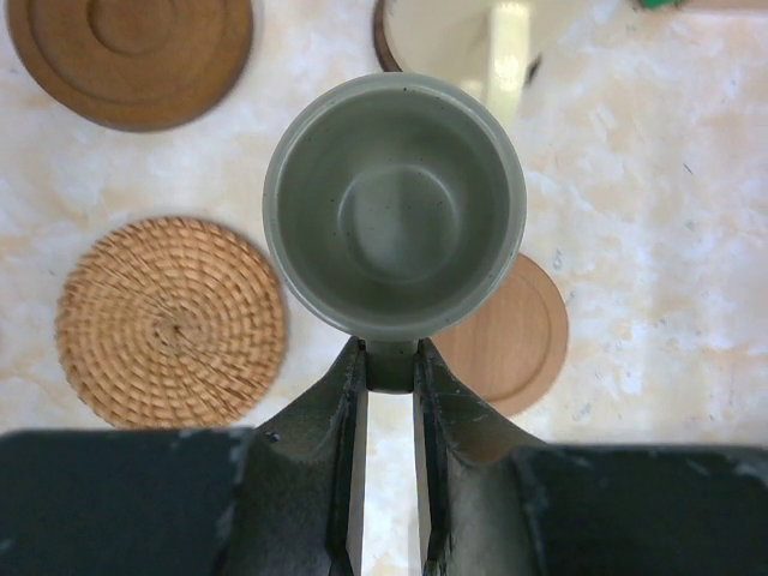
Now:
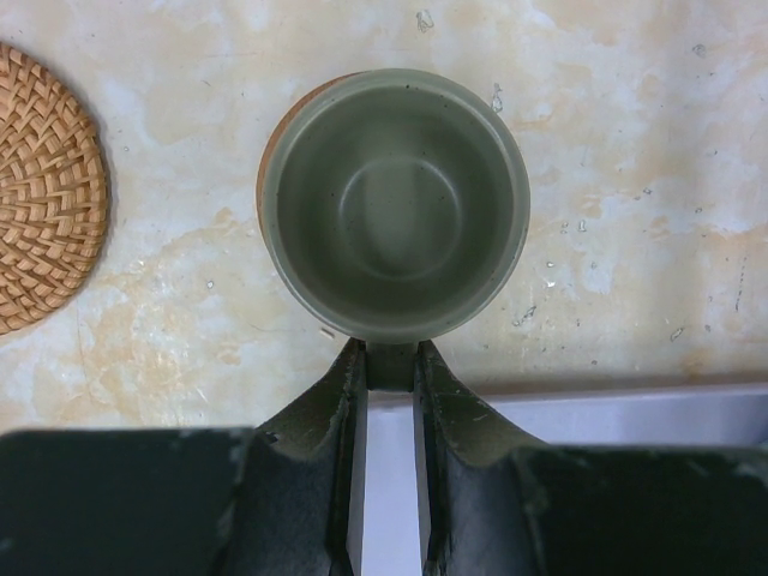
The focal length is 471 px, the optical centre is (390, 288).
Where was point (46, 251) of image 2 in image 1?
[240, 373]
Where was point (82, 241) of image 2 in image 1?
[267, 366]
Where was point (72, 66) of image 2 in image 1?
[264, 240]
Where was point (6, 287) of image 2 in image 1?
[210, 400]
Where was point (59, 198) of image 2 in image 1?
[252, 335]
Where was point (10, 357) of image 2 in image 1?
hidden
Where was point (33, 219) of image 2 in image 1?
[233, 350]
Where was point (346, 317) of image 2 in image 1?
moved
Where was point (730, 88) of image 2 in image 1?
[712, 250]
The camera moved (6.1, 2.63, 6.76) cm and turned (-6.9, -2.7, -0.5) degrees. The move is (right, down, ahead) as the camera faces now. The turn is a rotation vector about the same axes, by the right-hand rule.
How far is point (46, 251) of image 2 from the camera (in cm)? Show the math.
Match in image 1: (240, 373)
Lens distortion: small
Corrected for the turn = (240, 373) rotated by (6.9, 2.7, 0.5) degrees = (266, 313)
Disparity in x = 266 - 46 = 220 px
Pixels from centre = 266 - 390 = -124 px
Depth = (focal length × move right - pixels from centre × move ahead) / disparity = (471 × 6.1 - (-124) × 6.76) / 220 = (2873.1 - (-838.24)) / 220 = 3711.34 / 220 = 16.9 cm
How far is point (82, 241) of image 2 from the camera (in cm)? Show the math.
Match in image 1: (267, 366)
Lens distortion: small
Corrected for the turn = (267, 366) rotated by (6.9, 2.7, 0.5) degrees = (291, 307)
Disparity in x = 291 - 82 = 209 px
Pixels from centre = 291 - 390 = -99 px
Depth = (focal length × move right - pixels from centre × move ahead) / disparity = (471 × 6.1 - (-99) × 6.76) / 209 = (2873.1 - (-669.24)) / 209 = 3542.34 / 209 = 16.9 cm
